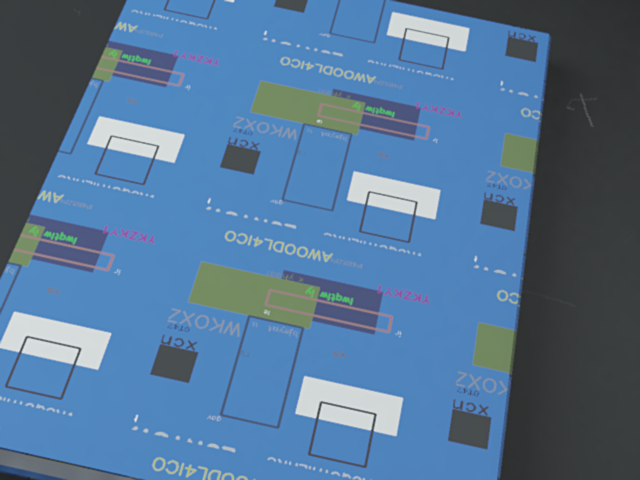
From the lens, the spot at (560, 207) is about 520 mm away.
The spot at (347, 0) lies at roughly 564 mm from the camera.
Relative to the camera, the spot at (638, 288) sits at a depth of 498 mm.
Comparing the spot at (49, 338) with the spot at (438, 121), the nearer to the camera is the spot at (49, 338).
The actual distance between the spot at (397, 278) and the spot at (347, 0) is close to 144 mm.
